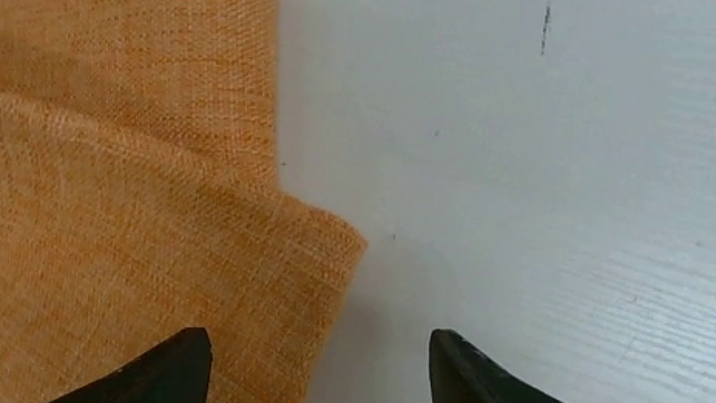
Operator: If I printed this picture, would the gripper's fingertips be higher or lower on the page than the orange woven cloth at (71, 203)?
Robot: lower
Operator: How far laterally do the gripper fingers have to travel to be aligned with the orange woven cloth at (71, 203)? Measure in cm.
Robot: 8.5 centimetres left
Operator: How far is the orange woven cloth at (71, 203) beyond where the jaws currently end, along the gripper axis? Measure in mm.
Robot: 59 millimetres
